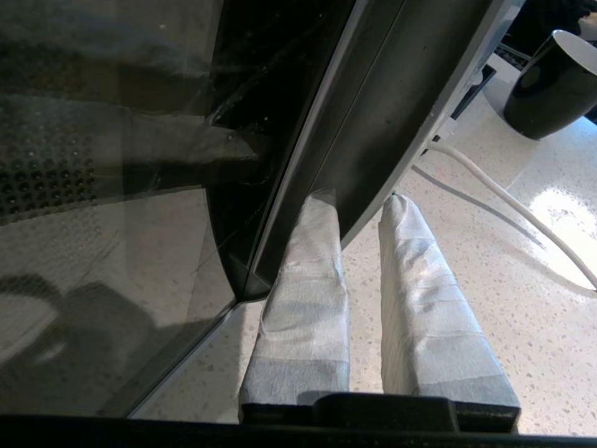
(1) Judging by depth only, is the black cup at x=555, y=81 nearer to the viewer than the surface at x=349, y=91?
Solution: no
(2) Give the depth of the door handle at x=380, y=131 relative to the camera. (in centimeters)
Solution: 12.5 centimeters
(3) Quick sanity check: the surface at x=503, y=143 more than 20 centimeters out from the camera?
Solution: yes
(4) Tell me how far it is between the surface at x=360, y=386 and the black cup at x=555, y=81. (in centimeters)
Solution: 40.4 centimeters
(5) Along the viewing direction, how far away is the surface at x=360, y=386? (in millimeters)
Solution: 221 millimeters
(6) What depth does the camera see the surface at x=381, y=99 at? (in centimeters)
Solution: 11.9 centimeters
